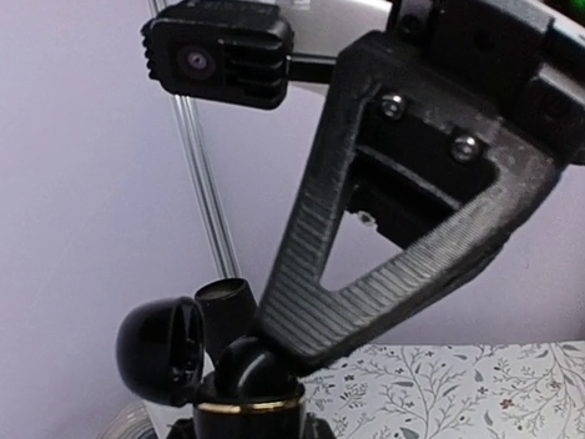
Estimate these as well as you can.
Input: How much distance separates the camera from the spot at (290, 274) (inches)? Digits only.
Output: 3.4
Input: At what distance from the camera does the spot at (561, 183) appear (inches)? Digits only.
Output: 21.5
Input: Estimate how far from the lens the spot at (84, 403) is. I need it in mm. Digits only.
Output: 562
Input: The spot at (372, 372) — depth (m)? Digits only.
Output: 0.631
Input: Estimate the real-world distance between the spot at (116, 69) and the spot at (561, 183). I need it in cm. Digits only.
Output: 75.7
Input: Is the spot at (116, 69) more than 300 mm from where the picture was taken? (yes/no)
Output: Yes.
